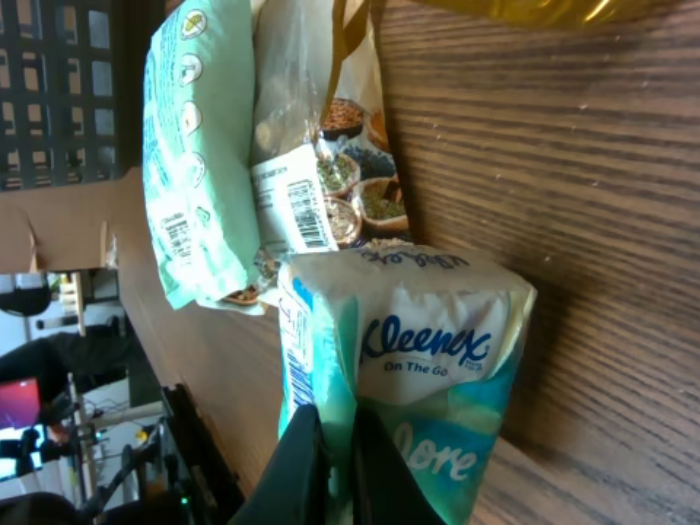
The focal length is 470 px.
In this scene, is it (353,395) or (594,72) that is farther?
(594,72)

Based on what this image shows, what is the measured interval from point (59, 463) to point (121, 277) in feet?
6.978

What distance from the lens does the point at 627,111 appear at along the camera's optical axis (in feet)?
0.333

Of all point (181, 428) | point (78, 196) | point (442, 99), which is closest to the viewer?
point (442, 99)

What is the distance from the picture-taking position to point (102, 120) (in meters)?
0.389

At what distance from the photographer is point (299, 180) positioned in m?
0.159

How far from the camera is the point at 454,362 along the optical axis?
0.099 meters

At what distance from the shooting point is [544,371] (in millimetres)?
125

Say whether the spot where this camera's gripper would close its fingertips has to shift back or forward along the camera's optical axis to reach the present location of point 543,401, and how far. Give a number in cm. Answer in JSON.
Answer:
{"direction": "forward", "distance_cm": 3.1}

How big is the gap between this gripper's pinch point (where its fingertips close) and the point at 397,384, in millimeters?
14

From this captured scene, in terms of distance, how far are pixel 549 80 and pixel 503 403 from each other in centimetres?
7.9

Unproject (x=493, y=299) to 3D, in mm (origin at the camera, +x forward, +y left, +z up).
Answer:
(99, -30, -8)

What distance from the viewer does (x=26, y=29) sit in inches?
13.18

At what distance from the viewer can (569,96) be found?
0.112 meters

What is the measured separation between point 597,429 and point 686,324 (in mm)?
35

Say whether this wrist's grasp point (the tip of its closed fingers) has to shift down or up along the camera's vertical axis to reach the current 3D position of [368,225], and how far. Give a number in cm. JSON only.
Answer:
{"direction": "up", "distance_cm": 4.6}

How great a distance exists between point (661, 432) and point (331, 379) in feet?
0.247

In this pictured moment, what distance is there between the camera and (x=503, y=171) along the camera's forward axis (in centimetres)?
13.0

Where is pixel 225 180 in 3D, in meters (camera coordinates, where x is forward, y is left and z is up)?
(0.171, 0.045, 0.030)

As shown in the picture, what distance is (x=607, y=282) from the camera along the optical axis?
10.9 centimetres

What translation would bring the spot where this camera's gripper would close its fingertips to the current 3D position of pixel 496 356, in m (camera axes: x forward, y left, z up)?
(0.007, -0.032, 0.014)

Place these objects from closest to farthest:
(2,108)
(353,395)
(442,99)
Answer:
(353,395), (442,99), (2,108)

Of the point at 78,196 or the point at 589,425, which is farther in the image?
the point at 78,196

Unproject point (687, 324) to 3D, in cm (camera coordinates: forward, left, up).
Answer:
(9.6, -6.9, -1.3)

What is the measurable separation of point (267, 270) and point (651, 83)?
13.4cm

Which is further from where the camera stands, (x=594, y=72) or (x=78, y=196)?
(x=78, y=196)

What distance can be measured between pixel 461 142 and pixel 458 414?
0.080 m
